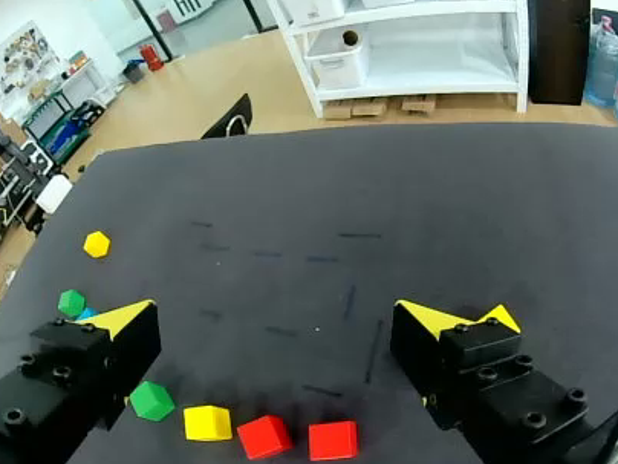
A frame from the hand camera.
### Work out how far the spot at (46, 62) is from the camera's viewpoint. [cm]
296.5 cm

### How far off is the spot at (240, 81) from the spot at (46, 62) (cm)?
331.2 cm

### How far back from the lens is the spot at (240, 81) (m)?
2.553 m

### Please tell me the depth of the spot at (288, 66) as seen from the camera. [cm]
244.1 cm

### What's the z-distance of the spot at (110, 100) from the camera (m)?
3.884 m

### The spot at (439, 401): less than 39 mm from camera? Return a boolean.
false

